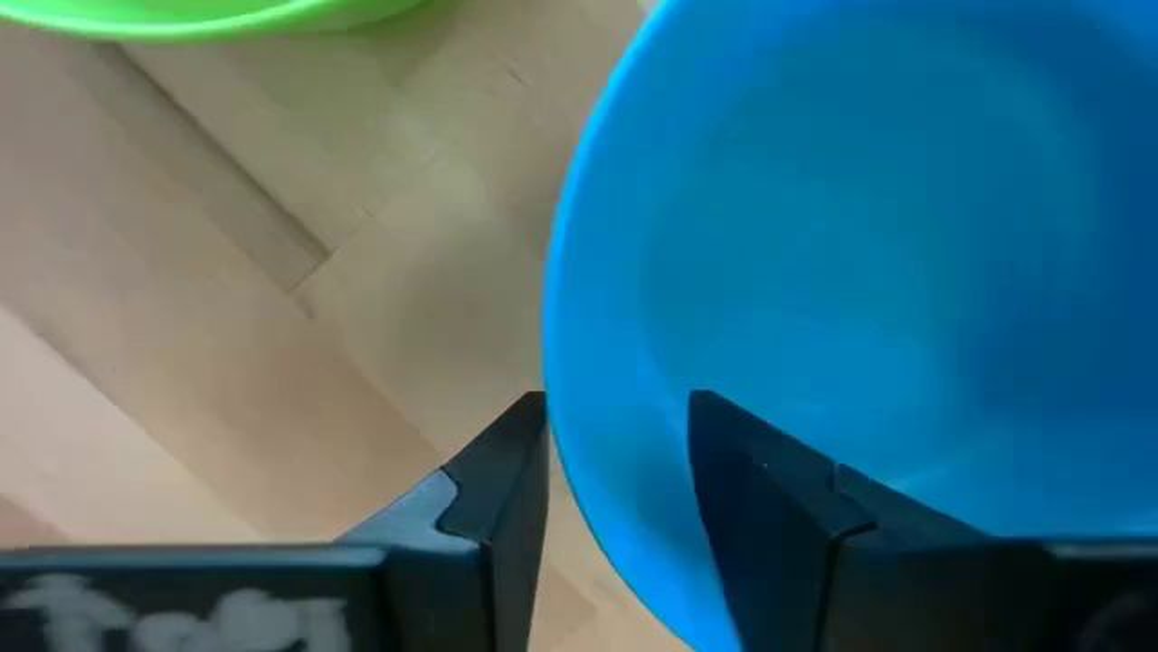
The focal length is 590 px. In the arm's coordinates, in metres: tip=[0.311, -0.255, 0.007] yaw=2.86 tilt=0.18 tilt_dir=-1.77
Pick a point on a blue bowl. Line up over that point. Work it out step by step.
Blue bowl: pixel (854, 247)
Going straight down, the gripper lands at: (633, 421)
Offset right in the picture ≈ 0.044 m
Offset up in the picture ≈ 0.031 m
Picture right, in the arm's axes = (cos(yaw), sin(yaw)) = (cos(2.86), sin(2.86)) = (-0.961, 0.278)
Picture up, in the arm's axes = (-sin(yaw), cos(yaw)) = (-0.278, -0.961)
Move = offset right × picture right + offset up × picture up = 0.044 × (-0.961, 0.278) + 0.031 × (-0.278, -0.961) = (-0.051, -0.018) m
Goal = tip + move = (0.311, -0.255) + (-0.051, -0.018) = (0.260, -0.273) m
Distance to move = √((-0.051)² + (-0.018)²) = 0.054 m
Lined up before moving (within 0.02 m)? 0.054 ≥ 0.02, so no
